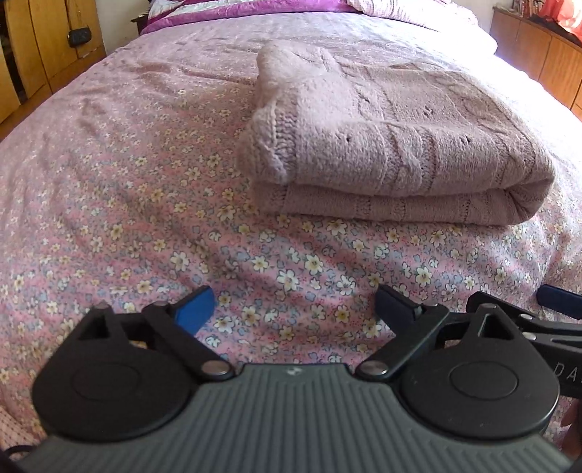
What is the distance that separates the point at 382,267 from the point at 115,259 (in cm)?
15.8

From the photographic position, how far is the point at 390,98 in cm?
16.5

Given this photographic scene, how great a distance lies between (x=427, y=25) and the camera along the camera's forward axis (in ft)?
3.128

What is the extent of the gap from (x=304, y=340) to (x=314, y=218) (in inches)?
2.55

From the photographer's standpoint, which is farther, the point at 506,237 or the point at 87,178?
the point at 87,178

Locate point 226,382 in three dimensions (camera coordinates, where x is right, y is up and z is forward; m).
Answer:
(-0.017, -0.038, 0.055)

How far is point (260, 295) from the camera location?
130 millimetres

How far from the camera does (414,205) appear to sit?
0.138 m

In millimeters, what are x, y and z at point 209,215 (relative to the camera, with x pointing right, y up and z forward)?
(-51, 4, 156)

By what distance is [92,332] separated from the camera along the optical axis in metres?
0.068

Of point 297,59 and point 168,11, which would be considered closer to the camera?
point 297,59

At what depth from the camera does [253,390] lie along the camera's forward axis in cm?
5.3

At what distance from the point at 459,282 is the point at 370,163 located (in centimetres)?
9.1

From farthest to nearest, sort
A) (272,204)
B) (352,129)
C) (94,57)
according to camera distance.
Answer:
1. (94,57)
2. (272,204)
3. (352,129)

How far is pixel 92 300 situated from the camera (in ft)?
0.402

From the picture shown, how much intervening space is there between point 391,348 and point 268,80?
0.142 m

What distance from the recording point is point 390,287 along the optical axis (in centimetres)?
12.0

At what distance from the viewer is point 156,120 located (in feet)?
0.756

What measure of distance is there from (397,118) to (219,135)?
0.442ft

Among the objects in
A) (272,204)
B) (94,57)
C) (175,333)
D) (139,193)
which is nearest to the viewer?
(175,333)

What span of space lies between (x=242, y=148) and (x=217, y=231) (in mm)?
59

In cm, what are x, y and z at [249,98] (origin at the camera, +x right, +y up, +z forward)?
(-4.5, 12.5, 24.9)
